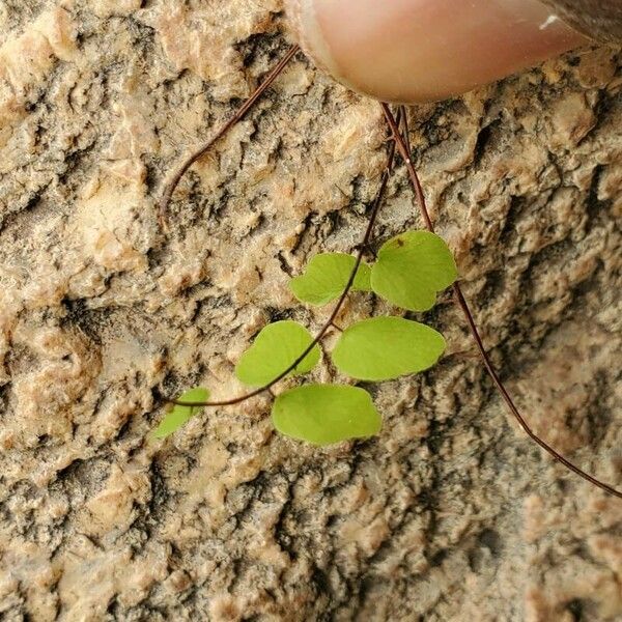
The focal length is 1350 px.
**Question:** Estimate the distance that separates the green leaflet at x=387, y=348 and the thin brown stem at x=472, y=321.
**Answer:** 1.0 centimetres.

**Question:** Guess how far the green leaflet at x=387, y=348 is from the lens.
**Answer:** 9.2 centimetres.

